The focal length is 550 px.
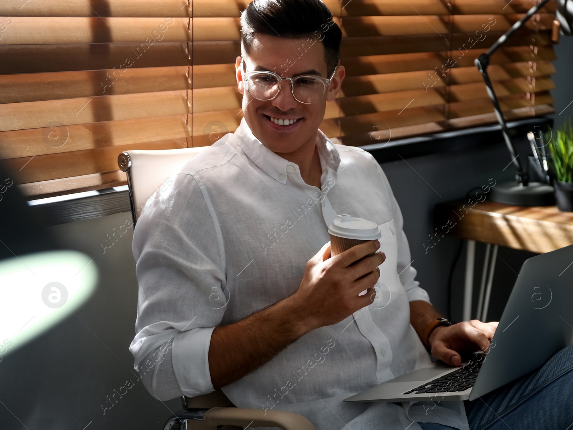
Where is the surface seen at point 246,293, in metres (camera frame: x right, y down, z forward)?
(-0.08, 0.16, 1.11)

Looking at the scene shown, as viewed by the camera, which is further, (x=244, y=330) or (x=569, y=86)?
(x=569, y=86)

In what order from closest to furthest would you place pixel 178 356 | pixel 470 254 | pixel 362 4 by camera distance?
pixel 178 356 < pixel 362 4 < pixel 470 254

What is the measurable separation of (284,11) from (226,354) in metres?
0.72

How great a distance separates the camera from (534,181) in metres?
2.45

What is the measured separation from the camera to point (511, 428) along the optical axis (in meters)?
1.07

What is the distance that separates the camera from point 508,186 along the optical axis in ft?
6.98

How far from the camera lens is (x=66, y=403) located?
1.37m

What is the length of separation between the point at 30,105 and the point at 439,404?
3.65 feet

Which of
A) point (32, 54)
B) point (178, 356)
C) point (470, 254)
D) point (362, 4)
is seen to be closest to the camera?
point (178, 356)

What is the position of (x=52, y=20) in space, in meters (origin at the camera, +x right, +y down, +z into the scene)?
(-0.54, -0.45, 1.27)

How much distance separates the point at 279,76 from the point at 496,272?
1.67 metres

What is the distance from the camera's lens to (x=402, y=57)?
6.88 ft

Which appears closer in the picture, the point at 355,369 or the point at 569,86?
the point at 355,369

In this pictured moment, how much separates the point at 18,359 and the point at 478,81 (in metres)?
2.03

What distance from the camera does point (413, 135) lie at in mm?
2170

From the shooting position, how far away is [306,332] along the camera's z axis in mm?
1036

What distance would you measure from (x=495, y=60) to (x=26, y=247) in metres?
2.04

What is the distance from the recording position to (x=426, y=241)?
2171mm

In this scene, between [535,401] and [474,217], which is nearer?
[535,401]

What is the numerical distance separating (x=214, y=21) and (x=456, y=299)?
1536 millimetres

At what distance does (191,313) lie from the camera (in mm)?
1023

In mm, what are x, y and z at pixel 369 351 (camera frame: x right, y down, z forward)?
(174, 287, 1150)
